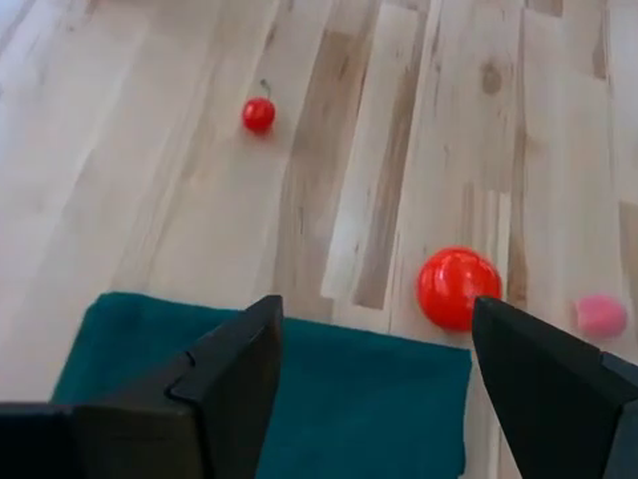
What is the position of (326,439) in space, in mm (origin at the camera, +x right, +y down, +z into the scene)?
(5, 120, 257)

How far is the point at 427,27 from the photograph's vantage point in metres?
0.388

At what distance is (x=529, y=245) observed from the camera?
325mm

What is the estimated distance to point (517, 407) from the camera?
0.082 metres

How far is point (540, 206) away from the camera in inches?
13.32

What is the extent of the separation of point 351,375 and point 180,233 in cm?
14.9

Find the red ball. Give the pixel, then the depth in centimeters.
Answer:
(459, 288), 26.4 centimeters

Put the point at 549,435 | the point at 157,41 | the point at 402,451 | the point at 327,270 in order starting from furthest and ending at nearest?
the point at 157,41
the point at 327,270
the point at 402,451
the point at 549,435

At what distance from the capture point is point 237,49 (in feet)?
1.171

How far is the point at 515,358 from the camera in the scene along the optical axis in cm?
8.2

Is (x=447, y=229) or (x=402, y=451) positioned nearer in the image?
(x=402, y=451)

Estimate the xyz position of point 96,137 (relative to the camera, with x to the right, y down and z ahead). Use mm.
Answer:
(-160, -73, 320)

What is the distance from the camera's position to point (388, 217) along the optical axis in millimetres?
321

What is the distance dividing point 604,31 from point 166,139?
42.9 cm

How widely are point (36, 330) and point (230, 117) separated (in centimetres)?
19.2

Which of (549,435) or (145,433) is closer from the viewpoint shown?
(145,433)

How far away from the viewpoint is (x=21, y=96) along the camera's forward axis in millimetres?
324

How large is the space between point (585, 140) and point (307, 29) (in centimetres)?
26.2
